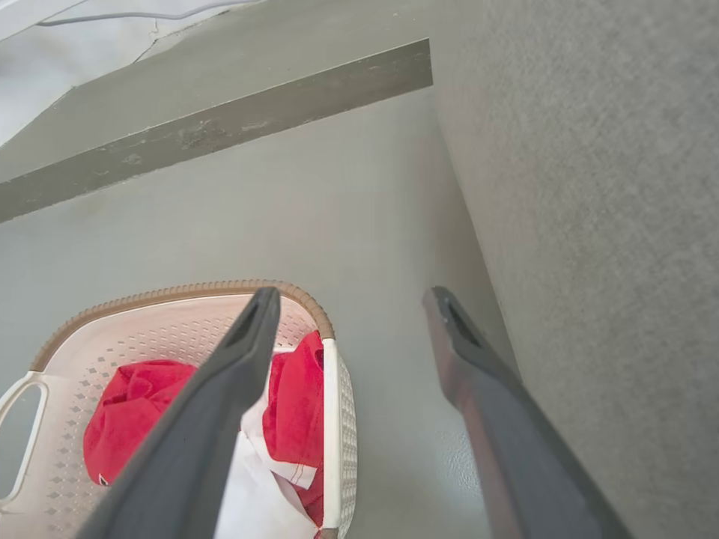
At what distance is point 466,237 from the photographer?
16.21 inches

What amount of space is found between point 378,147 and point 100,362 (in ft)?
1.406

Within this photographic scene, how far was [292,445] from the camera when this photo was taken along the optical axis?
0.286 metres

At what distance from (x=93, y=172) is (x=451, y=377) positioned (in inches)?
29.32

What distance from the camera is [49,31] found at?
53.6 centimetres

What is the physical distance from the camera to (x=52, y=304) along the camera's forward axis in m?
0.550

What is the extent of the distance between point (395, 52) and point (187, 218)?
0.395 metres

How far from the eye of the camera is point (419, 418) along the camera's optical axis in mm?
330

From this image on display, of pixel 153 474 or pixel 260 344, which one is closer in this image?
pixel 153 474

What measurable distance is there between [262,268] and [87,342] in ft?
0.679

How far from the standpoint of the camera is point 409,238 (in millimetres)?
434

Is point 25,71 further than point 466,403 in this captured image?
Yes

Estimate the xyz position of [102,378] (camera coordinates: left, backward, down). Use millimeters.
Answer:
(255, -346, 109)

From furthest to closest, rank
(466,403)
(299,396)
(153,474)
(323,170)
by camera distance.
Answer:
(323,170), (299,396), (466,403), (153,474)

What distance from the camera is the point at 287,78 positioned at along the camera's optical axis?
1.750ft

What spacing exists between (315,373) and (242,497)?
0.396 feet

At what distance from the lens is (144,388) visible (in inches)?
12.98

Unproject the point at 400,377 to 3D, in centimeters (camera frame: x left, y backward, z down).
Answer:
(-3.9, -35.2, 10.3)

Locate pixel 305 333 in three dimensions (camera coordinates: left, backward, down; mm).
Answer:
(45, -307, 54)

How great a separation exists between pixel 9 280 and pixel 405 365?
28.97 inches

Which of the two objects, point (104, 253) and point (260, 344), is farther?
point (104, 253)

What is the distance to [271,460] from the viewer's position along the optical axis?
0.960ft

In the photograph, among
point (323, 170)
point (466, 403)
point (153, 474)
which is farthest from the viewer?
point (323, 170)
